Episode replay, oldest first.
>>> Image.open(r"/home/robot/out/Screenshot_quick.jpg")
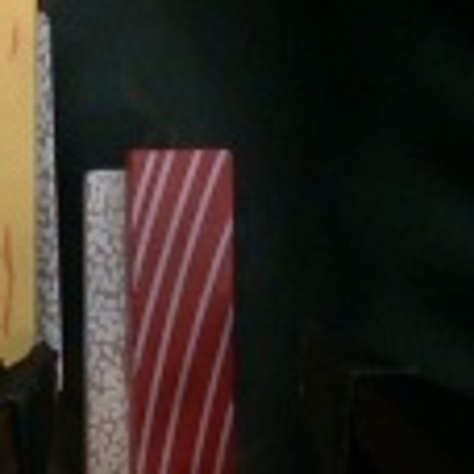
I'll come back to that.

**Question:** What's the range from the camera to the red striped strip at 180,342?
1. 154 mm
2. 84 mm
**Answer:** 1

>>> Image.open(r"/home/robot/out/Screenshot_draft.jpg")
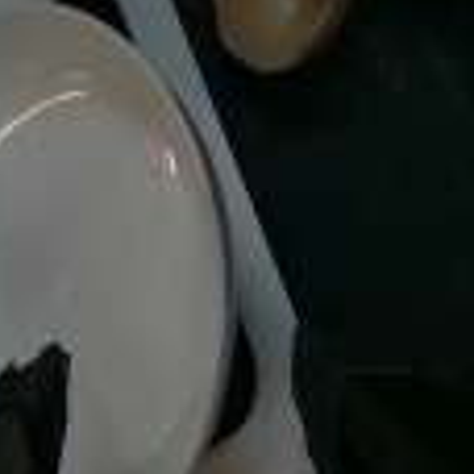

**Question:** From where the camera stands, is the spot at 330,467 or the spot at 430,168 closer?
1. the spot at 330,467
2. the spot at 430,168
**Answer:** 1

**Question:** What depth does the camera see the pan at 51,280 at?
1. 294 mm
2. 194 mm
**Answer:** 2

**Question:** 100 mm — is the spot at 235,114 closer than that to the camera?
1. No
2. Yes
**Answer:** 1

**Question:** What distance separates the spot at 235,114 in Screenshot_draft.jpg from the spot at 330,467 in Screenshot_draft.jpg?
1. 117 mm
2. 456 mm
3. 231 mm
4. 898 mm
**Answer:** 1

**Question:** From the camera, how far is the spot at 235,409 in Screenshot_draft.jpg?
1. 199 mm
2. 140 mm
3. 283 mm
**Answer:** 1

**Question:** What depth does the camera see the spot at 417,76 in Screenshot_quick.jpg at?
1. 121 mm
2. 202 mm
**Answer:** 2

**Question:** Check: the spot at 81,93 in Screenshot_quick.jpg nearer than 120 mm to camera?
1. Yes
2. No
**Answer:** 2

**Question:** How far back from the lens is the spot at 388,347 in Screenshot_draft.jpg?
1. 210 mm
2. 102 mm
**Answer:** 1

